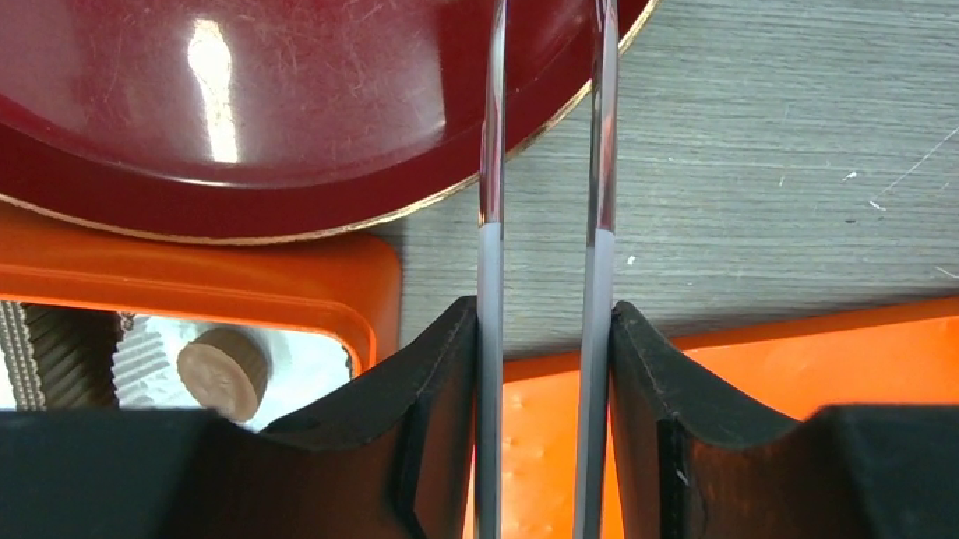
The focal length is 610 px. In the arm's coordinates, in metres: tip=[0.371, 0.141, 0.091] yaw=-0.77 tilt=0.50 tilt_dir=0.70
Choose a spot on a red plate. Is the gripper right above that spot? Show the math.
Red plate: pixel (229, 43)
Spot straight below the gripper: (532, 211)
Gap right in the image ≈ -0.095 m
Gap up in the image ≈ 0.059 m
Image right, in the arm's axes = (cos(yaw), sin(yaw)) = (cos(-0.77), sin(-0.77)) = (0.718, -0.696)
Image up, in the arm's axes = (-sin(yaw), cos(yaw)) = (0.696, 0.718)
Move = gap right * image right + gap up * image up = -0.095 * (0.718, -0.696) + 0.059 * (0.696, 0.718) = (-0.027, 0.108) m
Target = tip + move = (0.371, 0.141) + (-0.027, 0.108) = (0.344, 0.249) m
Distance to move = sqrt((-0.027)^2 + 0.108^2) = 0.111 m
Lined up (within 0.02 m)? 0.111 >= 0.02, so no
